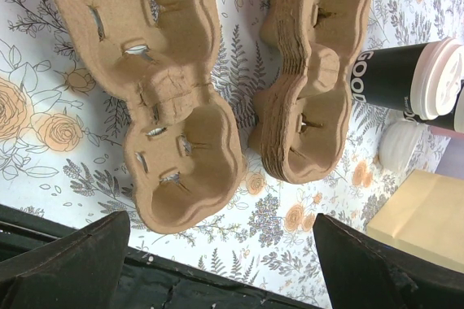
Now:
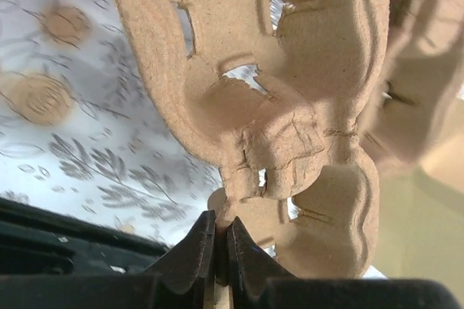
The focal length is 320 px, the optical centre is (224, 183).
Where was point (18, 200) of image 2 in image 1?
[36, 214]
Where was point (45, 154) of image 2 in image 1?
[60, 175]
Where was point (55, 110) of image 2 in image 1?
[70, 140]
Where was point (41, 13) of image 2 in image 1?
[65, 72]
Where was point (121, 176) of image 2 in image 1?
[115, 193]
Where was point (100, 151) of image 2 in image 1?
[101, 172]
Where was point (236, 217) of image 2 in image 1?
moved
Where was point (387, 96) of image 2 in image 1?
[303, 123]
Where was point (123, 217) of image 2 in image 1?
hidden
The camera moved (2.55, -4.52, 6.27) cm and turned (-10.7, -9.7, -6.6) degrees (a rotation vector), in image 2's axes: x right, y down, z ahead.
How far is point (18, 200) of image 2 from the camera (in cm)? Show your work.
Match in image 1: (36, 214)
Lens distortion: small
With the camera's turn undone = (36, 214) rotated by (10.7, 9.7, 6.6) degrees = (103, 137)
Parallax in x = 103 - 18 = 85 px
Pixels from centre = 103 - 224 = -121 px
Depth = (focal length * move right - pixels from centre * move ahead) / parallax = (320 * 2.55 - (-121) * 6.27) / 85 = (816 - (-758.67)) / 85 = 1574.67 / 85 = 18.5 cm
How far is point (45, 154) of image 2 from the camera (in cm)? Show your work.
Match in image 1: (60, 175)
Lens distortion: small
With the camera's turn undone = (60, 175) rotated by (10.7, 9.7, 6.6) degrees = (125, 102)
Parallax in x = 125 - 45 = 80 px
Pixels from centre = 125 - 224 = -99 px
Depth = (focal length * move right - pixels from centre * move ahead) / parallax = (320 * 2.55 - (-99) * 6.27) / 80 = (816 - (-620.73)) / 80 = 1436.73 / 80 = 18.0 cm
